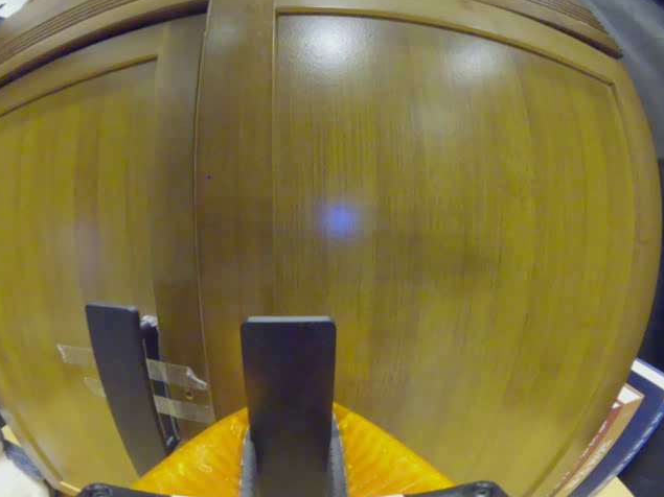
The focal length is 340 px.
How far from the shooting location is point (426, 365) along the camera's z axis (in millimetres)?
159

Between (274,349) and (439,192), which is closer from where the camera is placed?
(274,349)

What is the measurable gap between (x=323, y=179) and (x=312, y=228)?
2.5 centimetres

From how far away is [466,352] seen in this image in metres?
0.161

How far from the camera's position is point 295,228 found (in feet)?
0.463

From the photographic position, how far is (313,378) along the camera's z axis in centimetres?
11.1

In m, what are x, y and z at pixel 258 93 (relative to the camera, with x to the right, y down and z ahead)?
(-0.030, -0.079, 0.133)

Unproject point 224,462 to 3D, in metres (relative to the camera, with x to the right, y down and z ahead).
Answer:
(-0.034, 0.080, 0.087)

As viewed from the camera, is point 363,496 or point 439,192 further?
point 439,192

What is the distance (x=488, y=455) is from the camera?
0.533 feet

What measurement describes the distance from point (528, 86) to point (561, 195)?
0.239ft

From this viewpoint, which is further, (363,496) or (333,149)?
(333,149)

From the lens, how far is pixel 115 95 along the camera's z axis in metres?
0.123

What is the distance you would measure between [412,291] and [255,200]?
0.278 feet

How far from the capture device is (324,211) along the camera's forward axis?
143 millimetres

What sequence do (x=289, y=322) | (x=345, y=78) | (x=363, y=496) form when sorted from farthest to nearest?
(x=345, y=78) > (x=289, y=322) > (x=363, y=496)

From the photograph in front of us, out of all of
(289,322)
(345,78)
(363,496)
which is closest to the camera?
(363,496)

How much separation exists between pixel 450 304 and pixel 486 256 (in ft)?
0.107

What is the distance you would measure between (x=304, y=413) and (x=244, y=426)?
26 millimetres

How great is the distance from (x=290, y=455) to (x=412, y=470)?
1.94 inches

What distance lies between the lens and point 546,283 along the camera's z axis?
0.513ft

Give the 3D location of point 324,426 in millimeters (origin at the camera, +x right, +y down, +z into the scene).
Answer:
(-1, 74, 108)

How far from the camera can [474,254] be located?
0.155 meters
